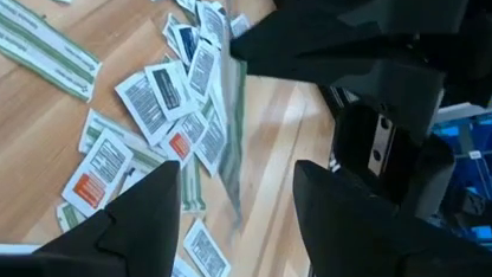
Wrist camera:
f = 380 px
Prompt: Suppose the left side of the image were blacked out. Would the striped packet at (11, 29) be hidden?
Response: yes

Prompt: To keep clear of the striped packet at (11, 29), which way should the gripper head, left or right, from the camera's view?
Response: right

